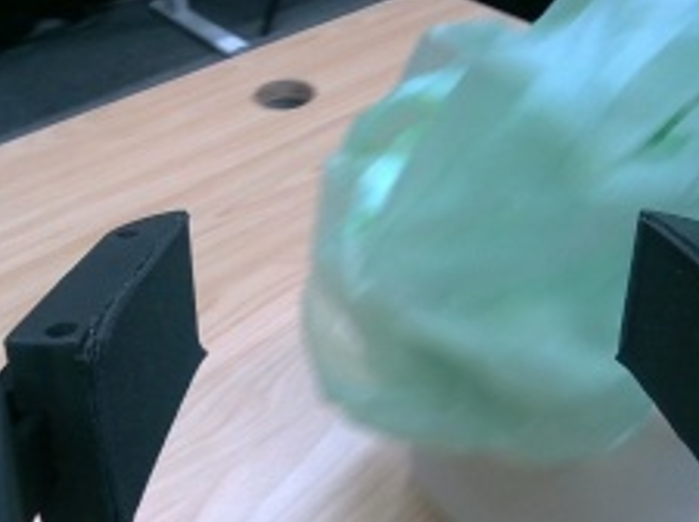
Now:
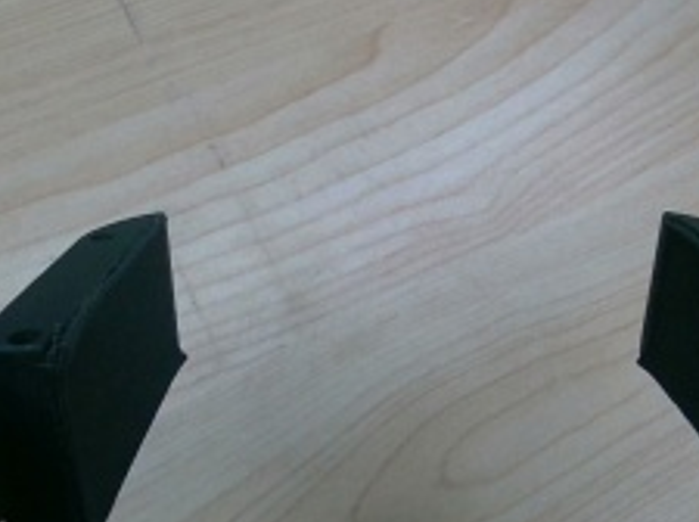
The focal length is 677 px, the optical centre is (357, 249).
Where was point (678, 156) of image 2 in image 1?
out of view
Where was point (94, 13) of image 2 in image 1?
out of view
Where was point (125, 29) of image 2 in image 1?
out of view
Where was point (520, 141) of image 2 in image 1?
out of view
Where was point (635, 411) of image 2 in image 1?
out of view
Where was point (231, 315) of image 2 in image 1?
out of view
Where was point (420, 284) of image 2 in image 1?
out of view
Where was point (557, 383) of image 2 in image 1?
out of view
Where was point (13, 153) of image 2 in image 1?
out of view
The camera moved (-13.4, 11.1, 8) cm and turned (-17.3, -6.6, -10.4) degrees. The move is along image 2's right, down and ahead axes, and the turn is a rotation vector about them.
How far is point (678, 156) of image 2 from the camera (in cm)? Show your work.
In image 1: out of view, so can't triangulate
Depth by eye ≈ 19.1 cm
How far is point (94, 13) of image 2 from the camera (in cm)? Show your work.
In image 1: out of view, so can't triangulate
Depth by eye ≈ 21.8 cm
